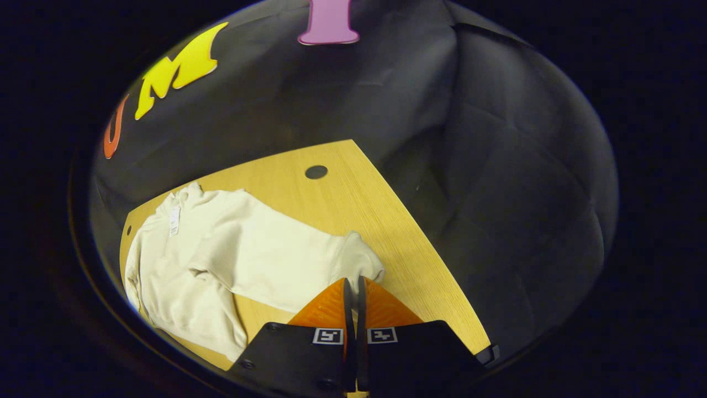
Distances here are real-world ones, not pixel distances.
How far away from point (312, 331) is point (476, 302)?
0.79 m

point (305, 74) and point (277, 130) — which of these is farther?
point (277, 130)

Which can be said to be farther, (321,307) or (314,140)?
(314,140)

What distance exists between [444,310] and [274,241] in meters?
0.30

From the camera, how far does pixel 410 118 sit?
54.5cm

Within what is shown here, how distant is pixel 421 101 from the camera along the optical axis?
1.635 feet

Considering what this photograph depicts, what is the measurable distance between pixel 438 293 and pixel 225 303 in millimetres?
331

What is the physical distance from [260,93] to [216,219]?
1.261 ft

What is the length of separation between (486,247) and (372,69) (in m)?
0.74

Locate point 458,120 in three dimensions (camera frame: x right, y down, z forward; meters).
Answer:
(0.363, -0.329, 0.474)

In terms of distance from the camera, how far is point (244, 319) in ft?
0.55

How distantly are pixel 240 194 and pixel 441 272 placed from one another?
1.444ft

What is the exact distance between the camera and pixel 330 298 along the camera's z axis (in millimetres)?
102

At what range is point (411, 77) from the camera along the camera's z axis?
1.385 ft

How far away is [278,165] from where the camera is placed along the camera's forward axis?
1.490 feet

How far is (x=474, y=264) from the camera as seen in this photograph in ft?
1.67

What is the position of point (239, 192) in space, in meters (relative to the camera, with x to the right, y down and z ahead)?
(-0.274, -0.031, 0.356)

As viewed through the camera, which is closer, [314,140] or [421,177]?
[314,140]

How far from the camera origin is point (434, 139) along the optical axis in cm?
63.1

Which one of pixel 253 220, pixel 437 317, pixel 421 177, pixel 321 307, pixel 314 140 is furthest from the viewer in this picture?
pixel 421 177

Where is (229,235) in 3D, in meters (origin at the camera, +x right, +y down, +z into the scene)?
(-0.236, 0.068, 0.269)

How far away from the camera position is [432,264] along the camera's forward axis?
0.25 m

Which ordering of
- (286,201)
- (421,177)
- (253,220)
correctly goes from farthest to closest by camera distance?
(421,177), (286,201), (253,220)
